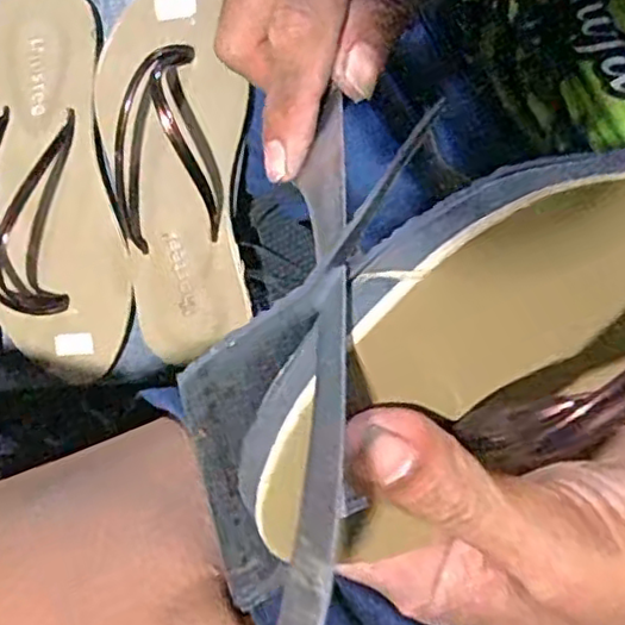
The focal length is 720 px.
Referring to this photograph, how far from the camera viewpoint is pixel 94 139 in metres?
0.422

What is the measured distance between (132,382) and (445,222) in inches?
13.38

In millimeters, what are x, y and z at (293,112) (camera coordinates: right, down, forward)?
(-6, -59, 206)

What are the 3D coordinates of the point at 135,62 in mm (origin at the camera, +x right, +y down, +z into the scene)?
(-109, -154, 411)

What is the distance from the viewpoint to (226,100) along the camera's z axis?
0.428 metres

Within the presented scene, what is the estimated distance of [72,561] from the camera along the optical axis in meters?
0.204

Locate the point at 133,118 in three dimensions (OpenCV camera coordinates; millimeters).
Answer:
(-106, -115, 404)

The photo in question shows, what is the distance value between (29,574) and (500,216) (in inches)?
6.00

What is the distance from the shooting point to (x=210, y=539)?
0.713 feet

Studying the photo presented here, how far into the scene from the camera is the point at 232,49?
0.766 ft

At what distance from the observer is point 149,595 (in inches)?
8.01

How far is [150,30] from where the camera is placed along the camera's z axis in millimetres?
404

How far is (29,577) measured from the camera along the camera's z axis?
0.199m

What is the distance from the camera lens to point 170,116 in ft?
1.353

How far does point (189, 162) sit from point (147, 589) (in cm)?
27.6
